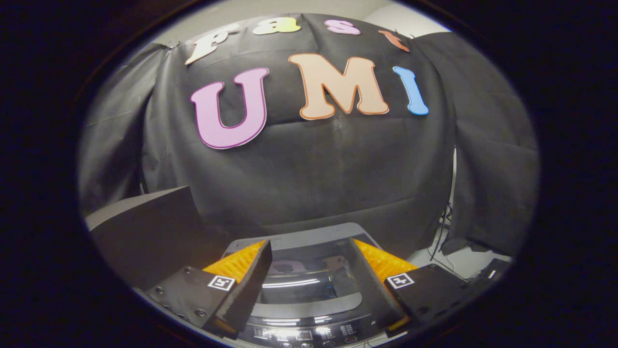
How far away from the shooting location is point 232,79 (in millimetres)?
384

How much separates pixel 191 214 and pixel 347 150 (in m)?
0.48

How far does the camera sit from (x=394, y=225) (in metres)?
0.58

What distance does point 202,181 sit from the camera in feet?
1.48

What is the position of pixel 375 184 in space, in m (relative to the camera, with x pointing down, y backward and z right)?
(0.018, -0.527, 0.223)

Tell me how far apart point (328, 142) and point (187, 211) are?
44.1 cm

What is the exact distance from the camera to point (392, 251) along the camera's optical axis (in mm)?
616

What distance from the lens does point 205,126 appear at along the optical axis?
1.354 feet

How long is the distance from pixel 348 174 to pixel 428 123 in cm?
47.1

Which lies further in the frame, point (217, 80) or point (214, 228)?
point (214, 228)

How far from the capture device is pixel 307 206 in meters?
0.51

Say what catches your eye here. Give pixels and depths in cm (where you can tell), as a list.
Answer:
- black cloth wall (338, 169): 49.9 cm
- washer (309, 285)
- control panel (309, 332)
- dark box (145, 232)

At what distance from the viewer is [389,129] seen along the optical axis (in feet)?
1.62

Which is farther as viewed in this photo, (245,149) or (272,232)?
(272,232)

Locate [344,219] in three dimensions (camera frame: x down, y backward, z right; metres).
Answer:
(0.160, -0.539, 0.115)

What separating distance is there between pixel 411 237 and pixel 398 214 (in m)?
0.21

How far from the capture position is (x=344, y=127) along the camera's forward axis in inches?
18.60
